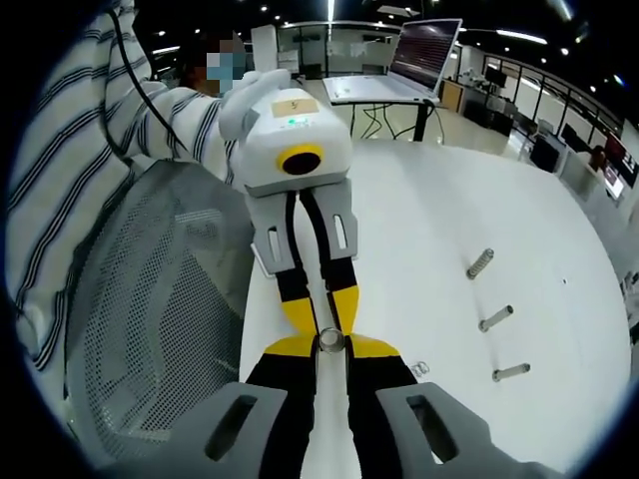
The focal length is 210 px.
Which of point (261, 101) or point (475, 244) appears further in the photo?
point (475, 244)

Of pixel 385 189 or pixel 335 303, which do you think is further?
pixel 385 189

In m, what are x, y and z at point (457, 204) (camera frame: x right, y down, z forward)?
(0.251, -0.077, 0.350)

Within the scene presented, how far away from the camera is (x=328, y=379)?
0.187m

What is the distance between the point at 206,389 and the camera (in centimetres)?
16.6

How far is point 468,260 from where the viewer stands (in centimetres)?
27.0

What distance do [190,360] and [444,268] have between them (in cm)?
34.1

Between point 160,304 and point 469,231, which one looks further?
point 469,231

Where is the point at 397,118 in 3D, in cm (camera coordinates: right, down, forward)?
(100.3, -181.0, 254.2)

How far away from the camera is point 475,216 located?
1.081 feet

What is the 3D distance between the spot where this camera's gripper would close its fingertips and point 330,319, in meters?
0.107

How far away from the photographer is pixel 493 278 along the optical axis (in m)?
0.247

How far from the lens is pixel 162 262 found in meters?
0.183

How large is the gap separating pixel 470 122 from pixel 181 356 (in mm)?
5105

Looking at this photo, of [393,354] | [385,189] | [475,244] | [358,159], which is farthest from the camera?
[358,159]

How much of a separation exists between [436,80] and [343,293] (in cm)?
50.1

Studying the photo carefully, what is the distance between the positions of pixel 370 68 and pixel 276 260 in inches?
226.90

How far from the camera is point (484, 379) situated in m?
0.161

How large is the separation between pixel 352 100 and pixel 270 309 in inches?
17.08

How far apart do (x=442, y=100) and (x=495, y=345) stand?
5.413 meters

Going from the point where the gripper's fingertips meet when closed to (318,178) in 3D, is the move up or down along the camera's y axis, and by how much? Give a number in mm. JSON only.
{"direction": "up", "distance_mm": 107}

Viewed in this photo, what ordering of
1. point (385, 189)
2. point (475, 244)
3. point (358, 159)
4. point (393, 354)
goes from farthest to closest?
point (358, 159)
point (385, 189)
point (475, 244)
point (393, 354)

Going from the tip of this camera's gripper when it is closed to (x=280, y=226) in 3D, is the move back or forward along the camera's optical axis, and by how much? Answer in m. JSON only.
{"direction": "forward", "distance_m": 0.027}

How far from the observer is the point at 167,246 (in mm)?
195

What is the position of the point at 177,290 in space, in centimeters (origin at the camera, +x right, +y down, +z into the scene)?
(-17.1, 5.3, 19.1)

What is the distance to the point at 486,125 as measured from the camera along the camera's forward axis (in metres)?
2.995

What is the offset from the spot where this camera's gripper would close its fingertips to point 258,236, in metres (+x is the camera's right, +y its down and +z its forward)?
(-0.055, -0.068, 0.024)
